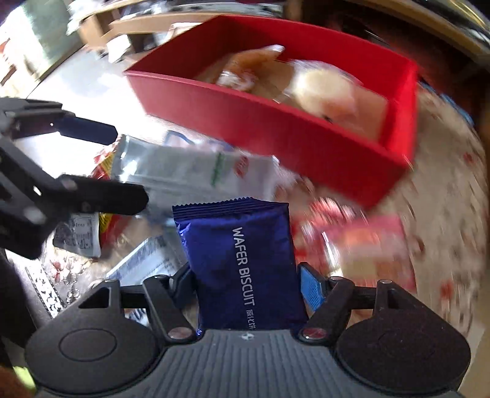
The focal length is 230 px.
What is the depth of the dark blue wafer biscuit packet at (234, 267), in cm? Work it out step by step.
Real size ≈ 5.5 cm
Edge pixels: (194, 274), (294, 257)
Size in pixels = √((294 − 194)² + (274 − 257)²) = 101 px
Distance = focal length × real size ÷ size in pixels = 230 × 5.5 ÷ 101 = 12.5 cm
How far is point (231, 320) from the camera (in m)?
0.116
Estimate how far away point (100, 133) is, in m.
0.147
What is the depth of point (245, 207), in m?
0.126
